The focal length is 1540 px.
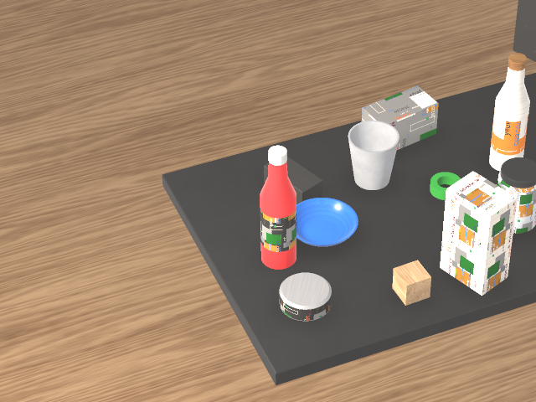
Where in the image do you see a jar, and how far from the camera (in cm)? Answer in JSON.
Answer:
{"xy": [522, 187], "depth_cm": 256.2}

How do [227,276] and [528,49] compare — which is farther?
[528,49]

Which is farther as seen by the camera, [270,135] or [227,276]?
[270,135]

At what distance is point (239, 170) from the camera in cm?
277.2

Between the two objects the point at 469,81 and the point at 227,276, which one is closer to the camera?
the point at 227,276

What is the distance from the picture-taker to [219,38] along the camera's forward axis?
13.723ft

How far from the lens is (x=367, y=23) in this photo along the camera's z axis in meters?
4.228

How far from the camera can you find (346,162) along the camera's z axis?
9.140 feet

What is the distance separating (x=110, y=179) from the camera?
12.263ft

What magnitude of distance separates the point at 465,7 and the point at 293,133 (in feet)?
2.414

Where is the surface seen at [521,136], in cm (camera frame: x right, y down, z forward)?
(44.7, -11.3, 271.1)

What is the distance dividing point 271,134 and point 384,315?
1428 millimetres

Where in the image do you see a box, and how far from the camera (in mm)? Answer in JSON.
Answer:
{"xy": [477, 232], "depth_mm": 2449}

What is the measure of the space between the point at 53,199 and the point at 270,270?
1.231 m

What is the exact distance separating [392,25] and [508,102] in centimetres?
158.6

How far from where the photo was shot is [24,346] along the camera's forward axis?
332.0 cm

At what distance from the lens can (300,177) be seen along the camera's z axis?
2.695m

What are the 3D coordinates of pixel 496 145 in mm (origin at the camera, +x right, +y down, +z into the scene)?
(406, -99, 2731)

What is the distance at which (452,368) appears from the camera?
10.679 feet
